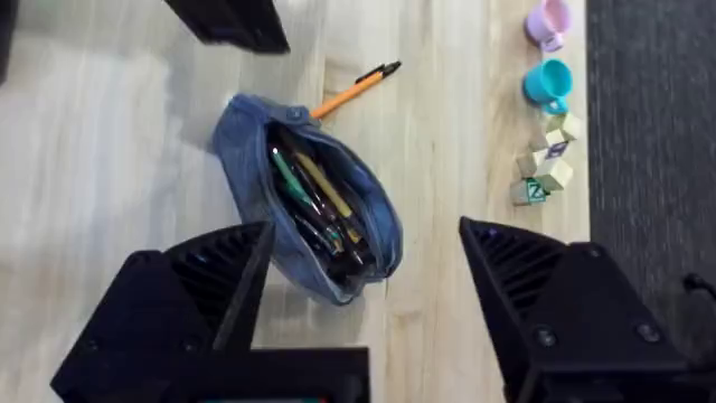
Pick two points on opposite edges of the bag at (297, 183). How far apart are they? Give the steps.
Physical span ≈ 22.7 cm
Opposite edges: (234, 98), (371, 281)
Apparent span = √((371 - 234)² + (281 - 98)²) = 229 px
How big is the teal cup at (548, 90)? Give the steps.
Physical span ≈ 6.9 cm
Opposite edges: (548, 61), (548, 112)
Apparent span = 112 - 61 = 51 px
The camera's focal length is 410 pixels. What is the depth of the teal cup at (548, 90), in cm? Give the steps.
Depth = focal length · physical span / apparent span = 410 · 6.9 / 51 = 55.5 cm
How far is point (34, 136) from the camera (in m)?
0.366
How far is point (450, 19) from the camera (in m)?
0.541
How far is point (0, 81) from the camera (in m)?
0.360
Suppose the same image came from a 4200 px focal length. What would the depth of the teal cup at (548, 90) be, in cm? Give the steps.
Depth = focal length · physical span / apparent span = 4200 · 6.9 / 51 = 568.2 cm
